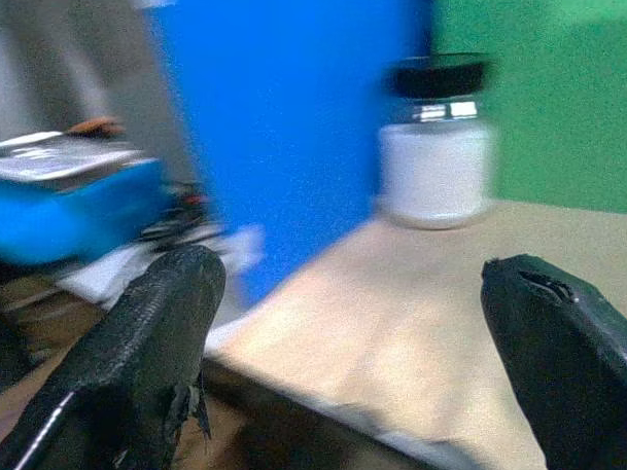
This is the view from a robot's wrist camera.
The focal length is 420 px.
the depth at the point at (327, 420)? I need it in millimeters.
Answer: Roughly 255mm.
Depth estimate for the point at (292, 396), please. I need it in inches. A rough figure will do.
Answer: Roughly 11in.
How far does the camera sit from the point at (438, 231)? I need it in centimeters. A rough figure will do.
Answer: Roughly 43cm.
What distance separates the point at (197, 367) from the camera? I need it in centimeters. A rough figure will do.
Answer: Roughly 8cm.
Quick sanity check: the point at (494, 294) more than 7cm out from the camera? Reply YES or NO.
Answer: YES.
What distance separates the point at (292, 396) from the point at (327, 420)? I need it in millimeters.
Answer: Roughly 27mm.
